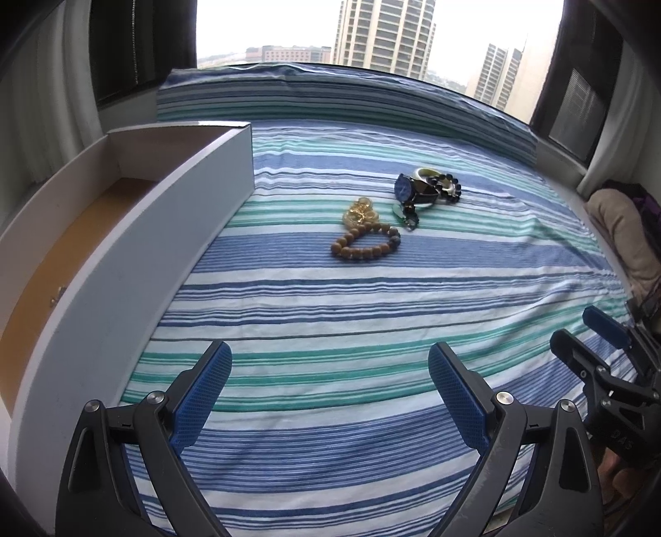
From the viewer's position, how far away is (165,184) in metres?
0.17

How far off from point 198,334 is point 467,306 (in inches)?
10.75

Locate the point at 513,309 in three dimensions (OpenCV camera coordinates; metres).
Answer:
(0.231, 0.044, 0.255)

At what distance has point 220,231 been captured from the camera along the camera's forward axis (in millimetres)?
280

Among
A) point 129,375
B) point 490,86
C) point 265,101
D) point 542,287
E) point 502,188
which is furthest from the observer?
point 490,86

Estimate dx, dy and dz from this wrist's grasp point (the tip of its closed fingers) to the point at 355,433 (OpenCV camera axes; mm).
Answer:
(21, 86, 34)

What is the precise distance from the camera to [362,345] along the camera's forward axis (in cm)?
21.3

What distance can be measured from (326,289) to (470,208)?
0.30m

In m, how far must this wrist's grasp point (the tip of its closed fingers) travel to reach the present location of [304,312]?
0.10

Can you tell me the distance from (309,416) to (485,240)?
13.22 inches

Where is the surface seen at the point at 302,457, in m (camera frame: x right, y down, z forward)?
(-0.019, 0.134, 0.150)

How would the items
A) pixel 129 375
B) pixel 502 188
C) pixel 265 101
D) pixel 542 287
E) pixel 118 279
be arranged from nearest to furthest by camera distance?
pixel 118 279, pixel 129 375, pixel 542 287, pixel 502 188, pixel 265 101

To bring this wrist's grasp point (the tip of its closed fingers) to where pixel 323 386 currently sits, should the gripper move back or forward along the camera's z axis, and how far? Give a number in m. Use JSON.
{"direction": "forward", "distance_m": 0.058}

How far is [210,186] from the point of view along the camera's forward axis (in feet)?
0.75

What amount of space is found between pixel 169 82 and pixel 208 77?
117 millimetres

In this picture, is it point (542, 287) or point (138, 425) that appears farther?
point (542, 287)

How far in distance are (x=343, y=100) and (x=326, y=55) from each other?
0.25 m

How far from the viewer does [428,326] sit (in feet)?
0.76

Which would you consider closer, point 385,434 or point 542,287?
point 385,434

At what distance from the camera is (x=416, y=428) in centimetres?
16.9

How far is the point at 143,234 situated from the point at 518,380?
37.2 cm

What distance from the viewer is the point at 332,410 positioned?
176 millimetres

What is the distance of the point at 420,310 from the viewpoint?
0.24 m

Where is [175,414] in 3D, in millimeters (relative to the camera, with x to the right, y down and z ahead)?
(-48, 44, 61)

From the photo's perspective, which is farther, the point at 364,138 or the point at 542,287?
the point at 364,138

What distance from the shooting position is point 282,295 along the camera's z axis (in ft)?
0.77

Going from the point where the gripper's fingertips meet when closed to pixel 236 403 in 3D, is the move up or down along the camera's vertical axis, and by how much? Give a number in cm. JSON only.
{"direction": "down", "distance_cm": 6.5}
